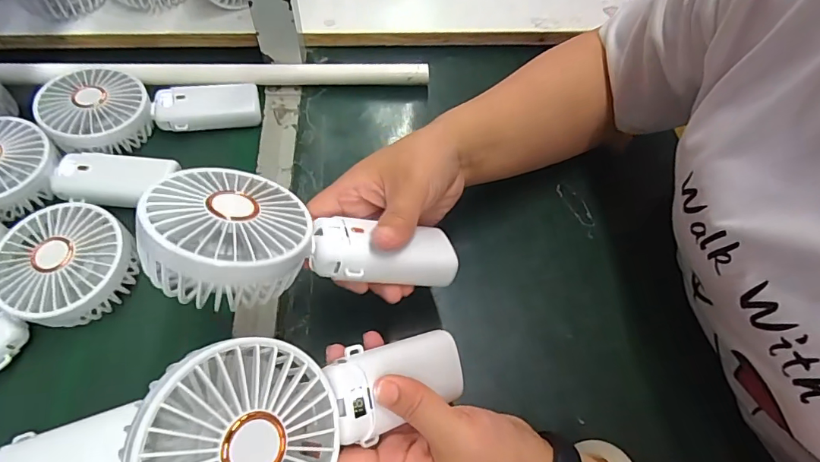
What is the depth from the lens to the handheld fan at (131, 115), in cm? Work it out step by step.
Edges: (31, 111), (261, 111)
True span parallel to the image plane ≈ 21.8 cm
Apparent span = 261 − 31 = 230 px
Focal length ≈ 460 px
Depth = focal length × true span ÷ apparent span = 460 × 21.8 ÷ 230 = 43.6 cm
